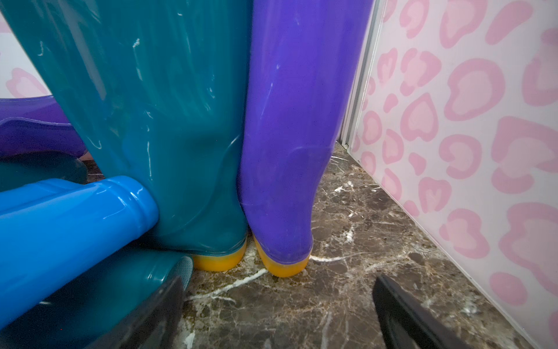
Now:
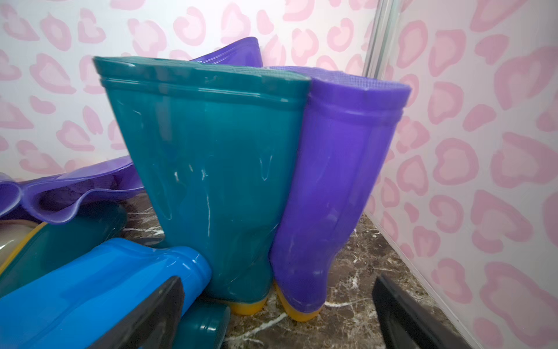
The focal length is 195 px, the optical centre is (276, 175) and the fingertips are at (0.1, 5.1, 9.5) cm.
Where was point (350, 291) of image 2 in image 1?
[344, 245]
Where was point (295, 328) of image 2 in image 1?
[275, 285]
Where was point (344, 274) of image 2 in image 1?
[337, 228]
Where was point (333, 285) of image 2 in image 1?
[324, 240]
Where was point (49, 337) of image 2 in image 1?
out of view
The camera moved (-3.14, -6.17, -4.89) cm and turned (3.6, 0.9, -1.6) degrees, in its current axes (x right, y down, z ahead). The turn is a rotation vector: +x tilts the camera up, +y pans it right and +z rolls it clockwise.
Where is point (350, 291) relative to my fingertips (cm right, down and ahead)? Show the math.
In image 1: (344, 245)
Lens distortion: small, but non-square pixels can throw off triangulation
Estimated depth ≈ 29.5 cm
Right of the camera ≈ 11.2 cm
Down from the camera ≈ 16.3 cm
Offset = (right, down, depth) − fingertips = (11.2, 16.3, 29.5) − (0.1, 5.1, 9.5) = (11.1, 11.2, 20.0) cm
Is that point where the fingertips would close? no
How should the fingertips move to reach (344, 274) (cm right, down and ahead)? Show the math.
In image 1: (337, 228)
Lens distortion: small, but non-square pixels can throw off triangulation
Estimated depth ≈ 31.7 cm
Right of the camera ≈ 11.0 cm
Down from the camera ≈ 15.0 cm
Offset = (right, down, depth) − fingertips = (11.0, 15.0, 31.7) − (0.1, 5.1, 9.5) = (10.9, 9.9, 22.2) cm
Is that point where the fingertips would close? no
